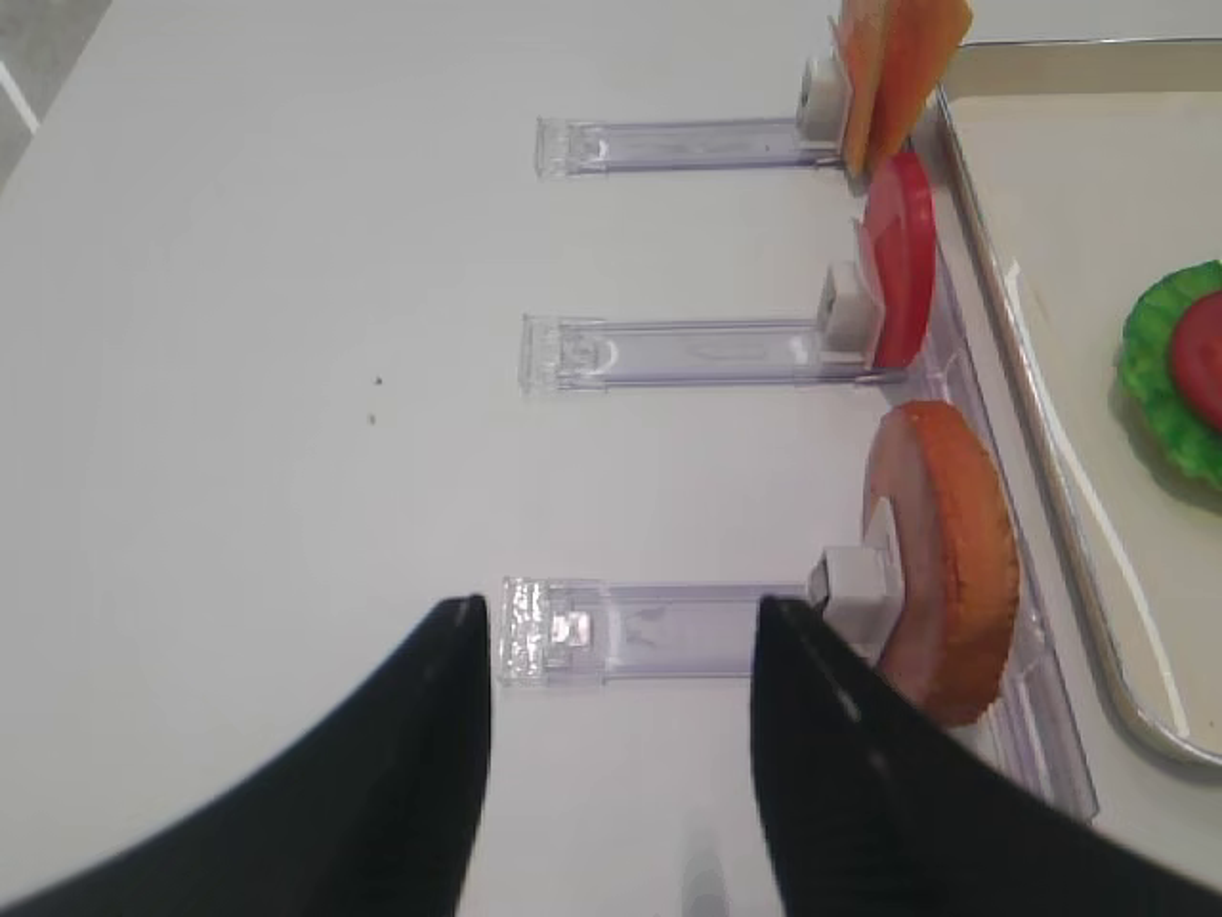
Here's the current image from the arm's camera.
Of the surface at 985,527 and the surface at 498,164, the surface at 985,527 is higher.
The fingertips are 0.195 metres off the table.
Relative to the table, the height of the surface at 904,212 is 0.079 metres.
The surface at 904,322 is 0.047 metres above the table.
